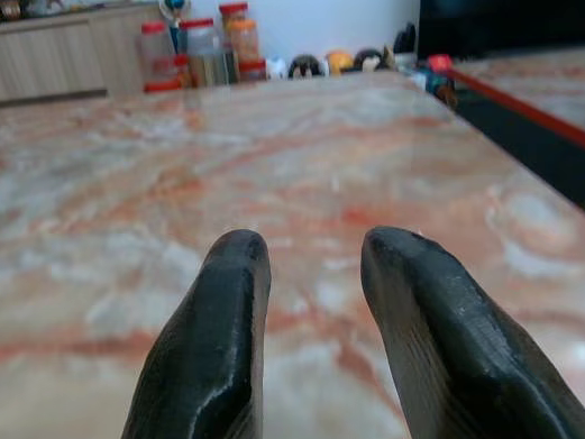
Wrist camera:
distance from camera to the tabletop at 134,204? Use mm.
427 mm
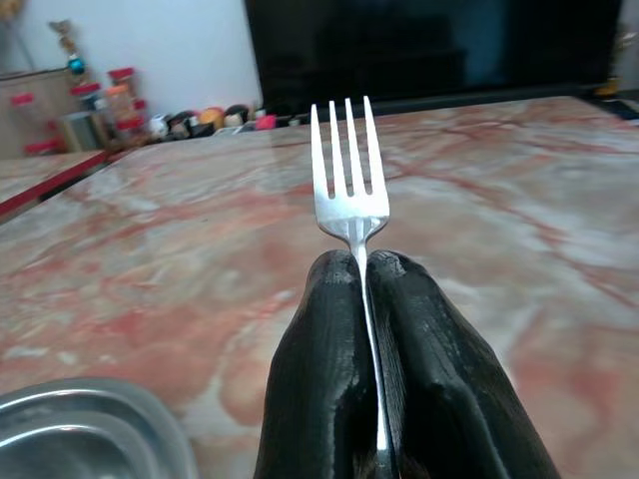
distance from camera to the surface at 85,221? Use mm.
540 mm
